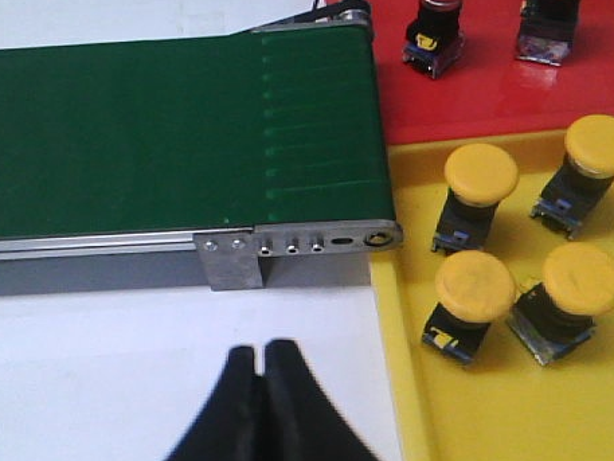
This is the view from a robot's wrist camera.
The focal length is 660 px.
- How far away from the viewer does point [430, 122] sit in inches?
- roughly 18.8 in
- Which one is farther, camera-wise: point [544, 105] or point [556, 191]?
- point [544, 105]
- What distance is point [613, 234] from the camera at in inches?
- roughly 16.9 in
- How far back from the lens is point [182, 446] in inches?
- roughly 3.2 in
- Distance of point [63, 47] from the lens in inches?
- roughly 16.9 in
- what depth is point [229, 245] at
Report lengths in inches.
- roughly 14.4 in
- Please give distance of point [544, 105] from point [182, 446]. Report lengths in inches.
- roughly 17.9 in
